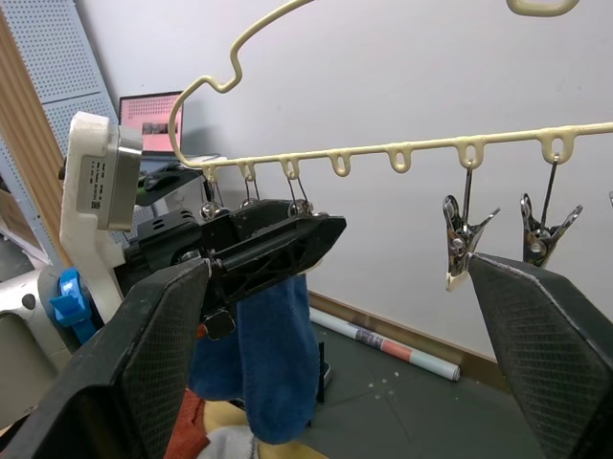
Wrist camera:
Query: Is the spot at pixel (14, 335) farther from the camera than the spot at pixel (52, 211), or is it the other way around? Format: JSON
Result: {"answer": "spot at pixel (52, 211)"}
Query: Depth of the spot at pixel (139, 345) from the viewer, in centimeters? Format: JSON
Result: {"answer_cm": 6.5}
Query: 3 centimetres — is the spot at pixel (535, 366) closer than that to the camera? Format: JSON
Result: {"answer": false}
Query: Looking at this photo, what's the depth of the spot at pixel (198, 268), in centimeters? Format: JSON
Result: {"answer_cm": 9.7}
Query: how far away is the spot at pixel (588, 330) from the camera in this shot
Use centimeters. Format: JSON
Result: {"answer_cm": 6.4}
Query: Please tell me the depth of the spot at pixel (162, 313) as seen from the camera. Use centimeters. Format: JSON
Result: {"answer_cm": 7.3}
